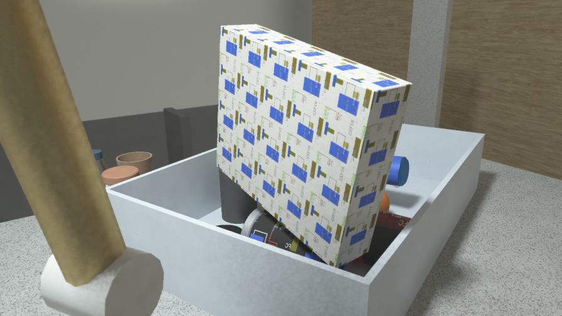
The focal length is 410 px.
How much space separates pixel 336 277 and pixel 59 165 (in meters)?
0.251

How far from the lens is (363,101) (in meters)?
0.367

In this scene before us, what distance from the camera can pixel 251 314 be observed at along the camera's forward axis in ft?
1.510

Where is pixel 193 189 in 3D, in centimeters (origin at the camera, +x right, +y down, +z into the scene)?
(-15.3, 5.4, 71.7)

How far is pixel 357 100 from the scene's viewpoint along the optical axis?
372mm

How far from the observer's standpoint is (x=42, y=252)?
64.5 centimetres

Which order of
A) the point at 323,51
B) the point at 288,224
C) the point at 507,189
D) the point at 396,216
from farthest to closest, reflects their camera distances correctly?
the point at 507,189 > the point at 396,216 > the point at 288,224 > the point at 323,51

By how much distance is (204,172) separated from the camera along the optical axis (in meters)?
0.732

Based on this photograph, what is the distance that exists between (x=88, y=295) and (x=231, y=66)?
334 mm

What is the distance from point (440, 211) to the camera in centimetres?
57.6

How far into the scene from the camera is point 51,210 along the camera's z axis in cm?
25.0

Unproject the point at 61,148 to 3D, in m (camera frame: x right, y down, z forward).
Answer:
(-0.128, -0.006, 0.239)

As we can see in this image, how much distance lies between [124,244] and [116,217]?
0.956 ft

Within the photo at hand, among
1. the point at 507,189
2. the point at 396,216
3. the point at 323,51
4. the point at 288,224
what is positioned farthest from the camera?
the point at 507,189

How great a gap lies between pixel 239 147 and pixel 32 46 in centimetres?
35.5

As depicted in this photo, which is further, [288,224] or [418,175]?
[418,175]

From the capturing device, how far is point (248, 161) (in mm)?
549

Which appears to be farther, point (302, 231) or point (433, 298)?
point (433, 298)

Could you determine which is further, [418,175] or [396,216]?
[418,175]

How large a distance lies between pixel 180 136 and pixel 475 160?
4.760 feet

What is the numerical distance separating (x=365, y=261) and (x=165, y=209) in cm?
28.3

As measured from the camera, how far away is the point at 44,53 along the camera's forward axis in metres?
0.222

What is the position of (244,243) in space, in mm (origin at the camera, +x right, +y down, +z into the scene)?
(-38, 91, 435)
